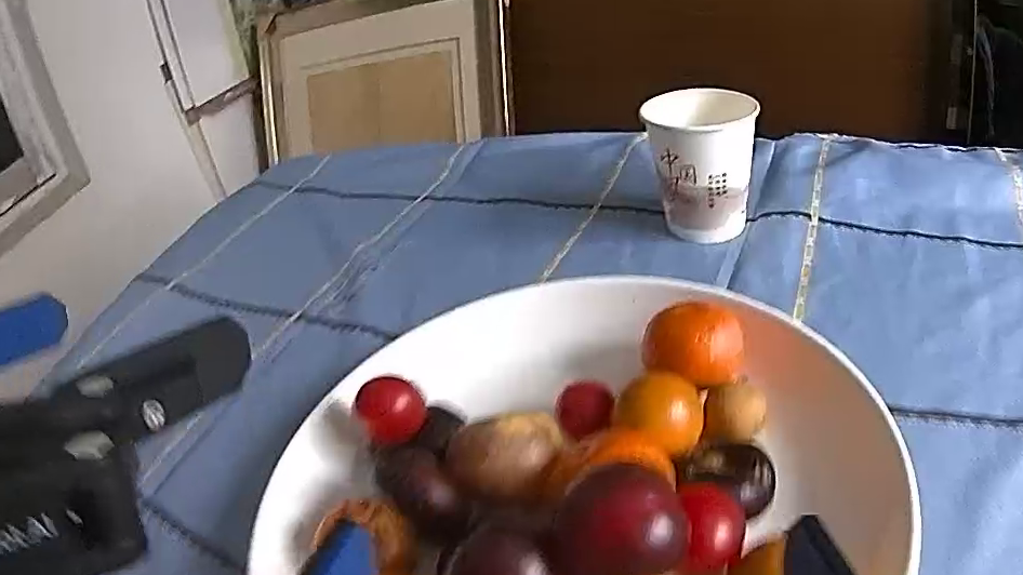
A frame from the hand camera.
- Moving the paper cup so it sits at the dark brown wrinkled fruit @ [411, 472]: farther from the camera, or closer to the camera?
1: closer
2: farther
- 1
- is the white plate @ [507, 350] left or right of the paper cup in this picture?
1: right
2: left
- 2
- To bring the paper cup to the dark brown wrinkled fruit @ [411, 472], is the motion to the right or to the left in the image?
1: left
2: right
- 1
